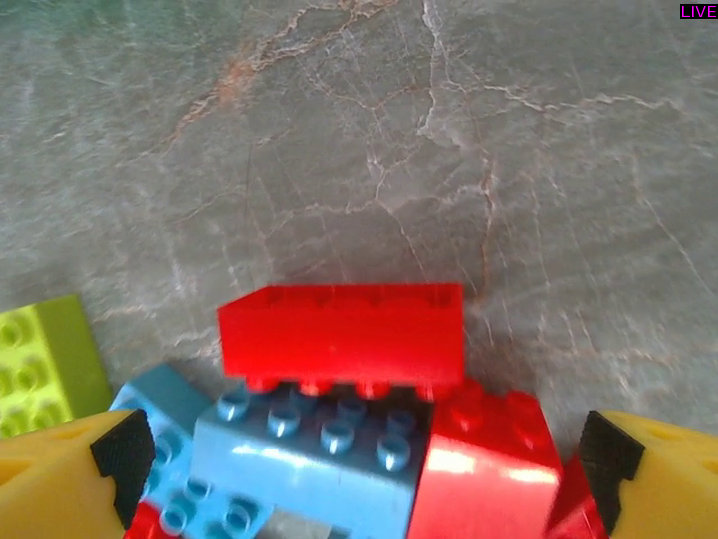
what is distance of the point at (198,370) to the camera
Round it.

6 in

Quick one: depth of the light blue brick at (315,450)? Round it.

5 in

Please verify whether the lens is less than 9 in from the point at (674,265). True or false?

true

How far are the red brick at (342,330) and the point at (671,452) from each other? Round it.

3 in

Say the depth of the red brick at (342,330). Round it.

4 in

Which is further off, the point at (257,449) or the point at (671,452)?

the point at (257,449)

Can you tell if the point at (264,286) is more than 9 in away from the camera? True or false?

false

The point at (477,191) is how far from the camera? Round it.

5 in

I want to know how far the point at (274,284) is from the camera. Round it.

6 in

